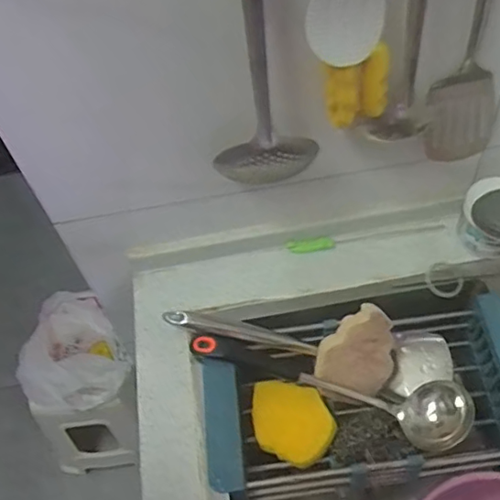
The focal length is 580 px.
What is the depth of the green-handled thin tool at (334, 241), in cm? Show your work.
Edge pixels: (286, 249), (444, 227)
True size across the view ≈ 21.1 cm
Apparent size = √((444 - 286)² + (249 - 227)²) = 160 px
Distance from the camera = focal length · true size / apparent size = 580 · 21.1 / 160 = 76.5 cm
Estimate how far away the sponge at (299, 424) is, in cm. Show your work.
Edge pixels: (294, 383), (294, 466)
True size across the view ≈ 10.0 cm
Apparent size = 466 - 383 = 83 px
Distance from the camera = focal length · true size / apparent size = 580 · 10.0 / 83 = 69.9 cm
